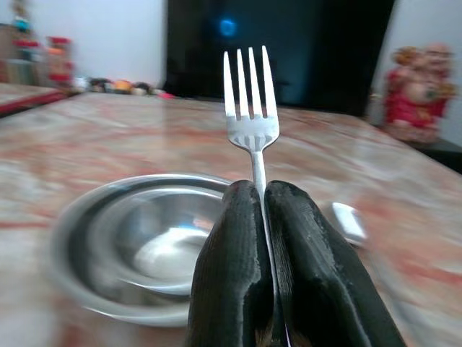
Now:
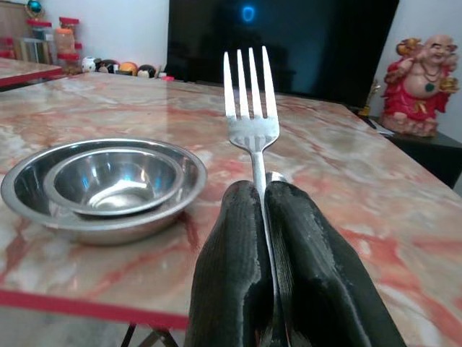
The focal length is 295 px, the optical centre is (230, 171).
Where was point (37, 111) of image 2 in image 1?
[44, 141]
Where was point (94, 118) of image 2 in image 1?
[109, 145]
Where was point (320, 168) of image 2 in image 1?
[367, 190]
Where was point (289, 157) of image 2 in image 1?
[330, 179]
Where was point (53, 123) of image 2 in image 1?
[65, 155]
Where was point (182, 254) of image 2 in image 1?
hidden
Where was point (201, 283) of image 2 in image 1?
on the gripper
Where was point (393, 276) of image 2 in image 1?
out of view
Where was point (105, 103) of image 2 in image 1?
[114, 127]
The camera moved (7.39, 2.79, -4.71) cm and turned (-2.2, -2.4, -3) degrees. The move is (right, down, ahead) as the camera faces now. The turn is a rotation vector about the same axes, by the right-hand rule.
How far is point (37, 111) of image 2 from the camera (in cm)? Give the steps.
Same point in image 1: (44, 141)
Lens distortion: small
Corrected for the turn = (44, 141) rotated by (2.2, 2.4, 3) degrees = (62, 121)
Shift in x = 62 - 37 = 25 px
Pixels from centre = 62 - 230 = -168 px
Depth = (focal length * move right - pixels from centre * move ahead) / shift = (295 * 7.39 - (-168) * (-4.71)) / 25 = (2180.05 - 791.28) / 25 = 1388.77 / 25 = 55.6 cm
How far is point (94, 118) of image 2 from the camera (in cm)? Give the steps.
Same point in image 1: (109, 145)
Lens distortion: small
Corrected for the turn = (109, 145) rotated by (2.2, 2.4, 3) degrees = (124, 128)
Shift in x = 124 - 94 = 30 px
Pixels from centre = 124 - 230 = -106 px
Depth = (focal length * move right - pixels from centre * move ahead) / shift = (295 * 7.39 - (-106) * (-4.71)) / 30 = (2180.05 - 499.26) / 30 = 1680.79 / 30 = 56.0 cm
